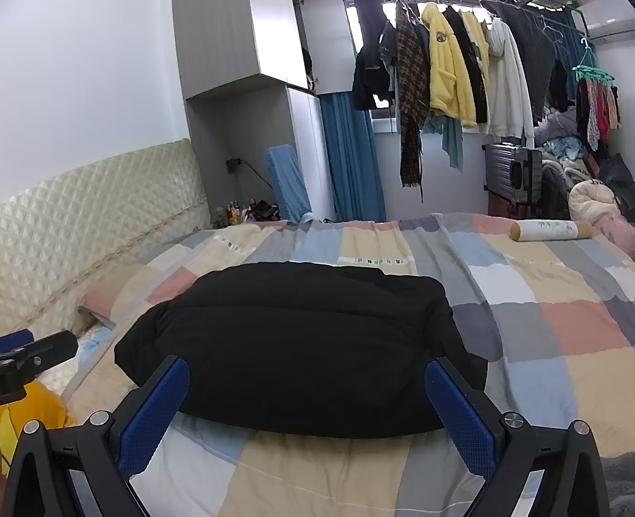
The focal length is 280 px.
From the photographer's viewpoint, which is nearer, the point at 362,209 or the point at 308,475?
the point at 308,475

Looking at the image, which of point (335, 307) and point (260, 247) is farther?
point (260, 247)

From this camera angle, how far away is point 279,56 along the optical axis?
1260 mm

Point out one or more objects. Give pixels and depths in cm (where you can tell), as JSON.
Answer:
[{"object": "rolled bolster", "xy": [550, 230]}, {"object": "bulky black garment", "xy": [297, 342], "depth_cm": 33.1}, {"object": "patchwork quilt", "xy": [583, 319]}]

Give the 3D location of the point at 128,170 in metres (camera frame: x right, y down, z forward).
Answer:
(-0.736, -0.362, 0.899)

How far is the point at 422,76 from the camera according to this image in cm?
110.6

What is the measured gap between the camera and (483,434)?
63 millimetres

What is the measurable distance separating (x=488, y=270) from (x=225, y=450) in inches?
28.28

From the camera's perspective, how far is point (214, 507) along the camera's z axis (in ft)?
0.795

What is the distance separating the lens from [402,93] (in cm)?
111.5

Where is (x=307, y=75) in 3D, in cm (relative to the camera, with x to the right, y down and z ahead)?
(-5.3, -136.2, 179.0)

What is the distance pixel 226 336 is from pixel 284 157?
4.028 ft

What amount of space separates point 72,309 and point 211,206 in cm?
94.4

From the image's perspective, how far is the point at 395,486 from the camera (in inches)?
10.01

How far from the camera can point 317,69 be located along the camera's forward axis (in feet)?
6.184

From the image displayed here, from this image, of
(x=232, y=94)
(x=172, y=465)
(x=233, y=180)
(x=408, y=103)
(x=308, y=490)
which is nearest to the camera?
(x=308, y=490)

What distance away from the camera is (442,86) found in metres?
1.092

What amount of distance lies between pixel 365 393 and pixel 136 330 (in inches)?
14.54
